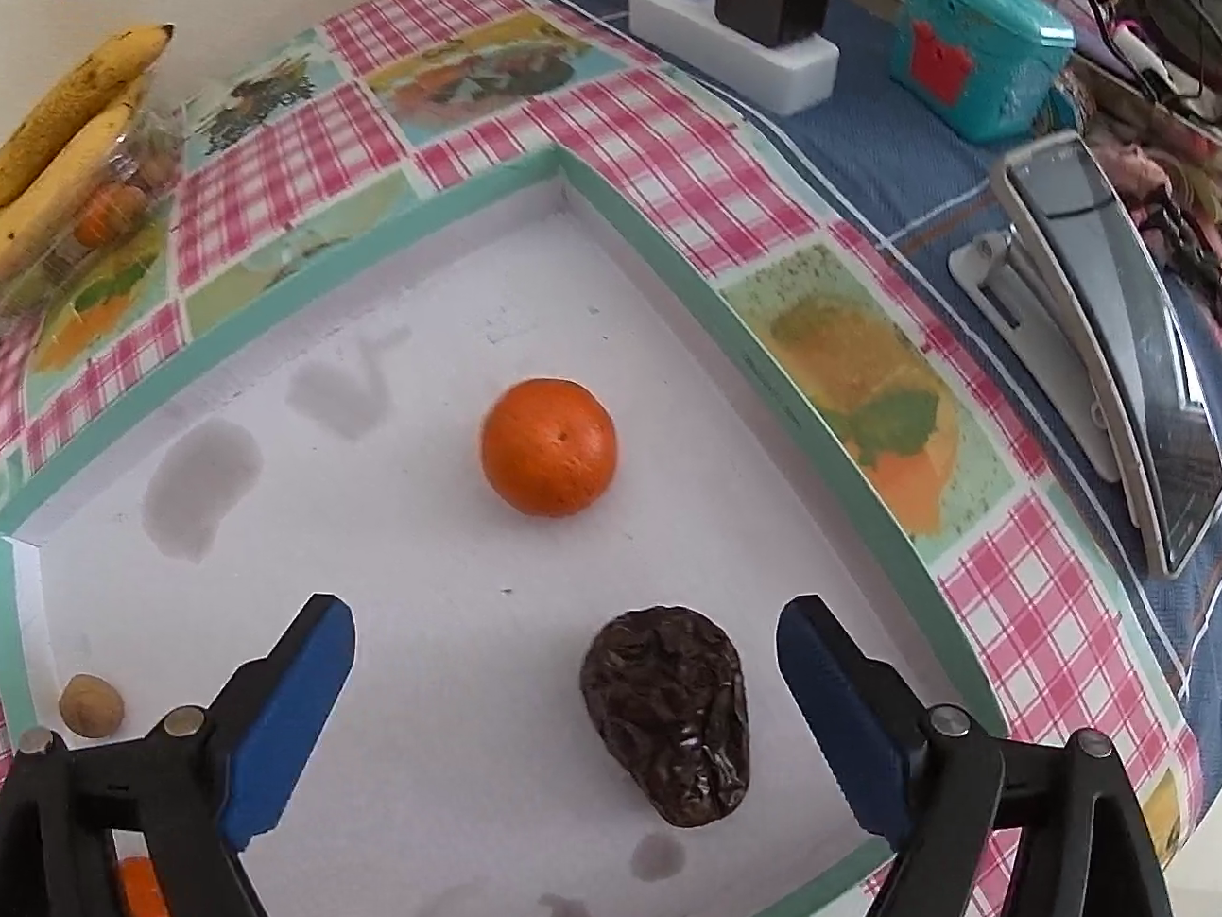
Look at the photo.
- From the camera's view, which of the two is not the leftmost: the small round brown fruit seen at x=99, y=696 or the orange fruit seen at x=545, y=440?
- the orange fruit
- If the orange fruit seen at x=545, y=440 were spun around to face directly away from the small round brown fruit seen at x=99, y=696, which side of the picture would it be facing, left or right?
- right
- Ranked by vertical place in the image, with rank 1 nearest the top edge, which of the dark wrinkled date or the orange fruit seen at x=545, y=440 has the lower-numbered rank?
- the orange fruit
